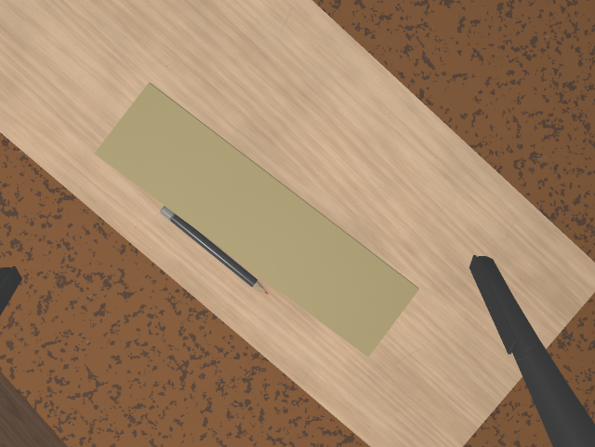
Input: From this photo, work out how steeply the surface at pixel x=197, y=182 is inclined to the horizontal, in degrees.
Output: 0
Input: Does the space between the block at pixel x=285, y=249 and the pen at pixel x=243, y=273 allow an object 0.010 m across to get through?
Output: Yes.
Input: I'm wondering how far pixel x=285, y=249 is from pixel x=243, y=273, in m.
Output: 0.136
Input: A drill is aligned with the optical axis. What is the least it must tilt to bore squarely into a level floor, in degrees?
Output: 4
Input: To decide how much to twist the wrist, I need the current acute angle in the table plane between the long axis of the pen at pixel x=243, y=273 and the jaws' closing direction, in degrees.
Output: 41
